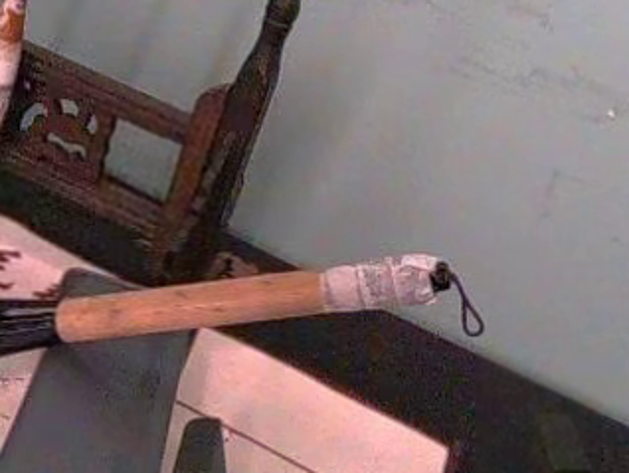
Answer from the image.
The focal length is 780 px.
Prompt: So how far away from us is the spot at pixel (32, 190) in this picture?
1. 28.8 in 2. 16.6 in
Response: 2. 16.6 in

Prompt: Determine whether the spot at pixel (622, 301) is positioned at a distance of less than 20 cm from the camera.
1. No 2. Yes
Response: 1. No

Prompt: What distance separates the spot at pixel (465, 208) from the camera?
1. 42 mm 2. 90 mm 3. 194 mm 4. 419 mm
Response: 4. 419 mm

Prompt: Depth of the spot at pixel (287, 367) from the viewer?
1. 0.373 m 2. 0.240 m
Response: 1. 0.373 m

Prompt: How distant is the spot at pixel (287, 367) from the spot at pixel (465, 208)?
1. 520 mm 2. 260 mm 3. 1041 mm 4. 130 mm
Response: 4. 130 mm

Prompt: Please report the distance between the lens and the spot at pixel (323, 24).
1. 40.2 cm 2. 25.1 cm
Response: 1. 40.2 cm

